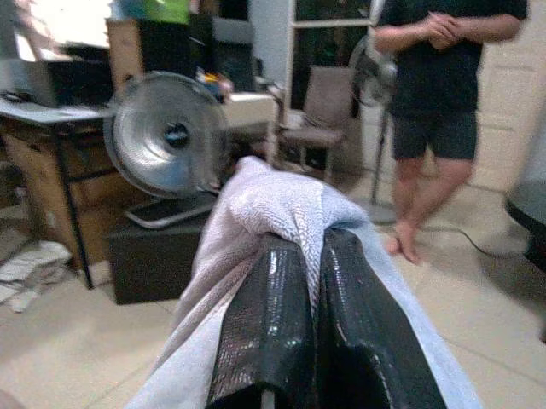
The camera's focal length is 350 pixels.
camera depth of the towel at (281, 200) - 91 mm
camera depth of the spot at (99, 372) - 996 mm
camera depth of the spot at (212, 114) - 1276 mm
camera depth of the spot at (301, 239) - 82 mm
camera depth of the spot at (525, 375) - 1035 mm
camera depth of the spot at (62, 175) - 1147 mm
